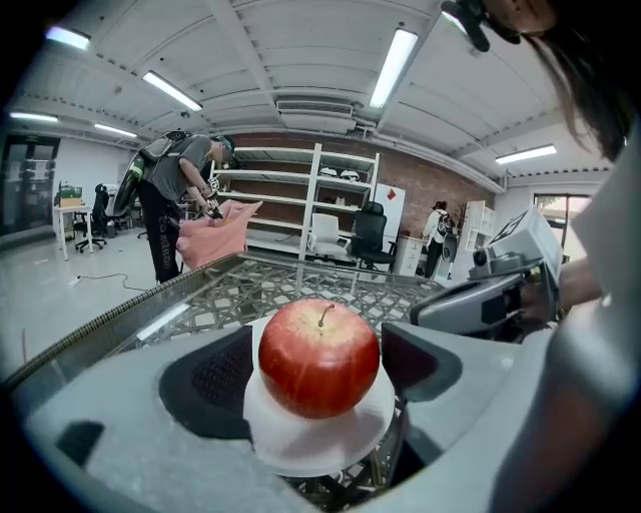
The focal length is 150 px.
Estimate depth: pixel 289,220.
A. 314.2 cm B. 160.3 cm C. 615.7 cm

A. 314.2 cm

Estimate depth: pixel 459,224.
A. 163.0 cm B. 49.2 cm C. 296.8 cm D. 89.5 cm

C. 296.8 cm

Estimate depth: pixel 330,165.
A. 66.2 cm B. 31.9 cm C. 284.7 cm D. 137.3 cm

C. 284.7 cm

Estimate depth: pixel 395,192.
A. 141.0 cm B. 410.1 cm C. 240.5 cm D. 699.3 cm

C. 240.5 cm

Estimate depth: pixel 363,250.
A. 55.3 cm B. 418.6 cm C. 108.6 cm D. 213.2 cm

D. 213.2 cm

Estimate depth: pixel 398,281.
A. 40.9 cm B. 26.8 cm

A. 40.9 cm

